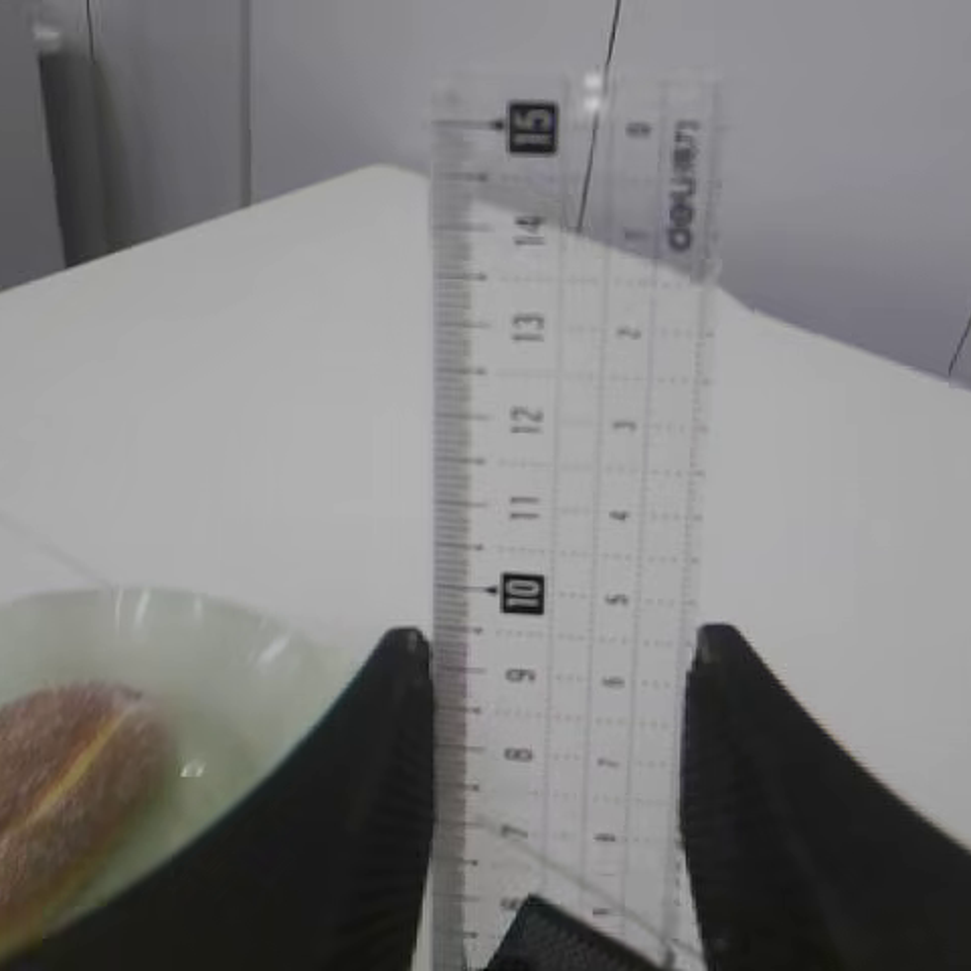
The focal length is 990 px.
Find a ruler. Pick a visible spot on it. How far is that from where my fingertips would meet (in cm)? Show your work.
Where the fingertips would meet: at (554, 655), depth ≈ 12.1 cm
Ruler: at (575, 183), depth ≈ 9.7 cm
Ahead = object depth − fingertip depth = 9.7 − 12.1 = -2.4 cm
Right of the fingertips ≈ 0.2 cm
Down from the fingertips ≈ -5.1 cm
Straight-line distance = √(ahead² + right² + down²) = √((-2.4)² + 0.2² + (-5.1)²) = 5.6 cm
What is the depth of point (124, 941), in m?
0.062
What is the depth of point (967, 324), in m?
0.911
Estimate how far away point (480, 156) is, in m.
0.096
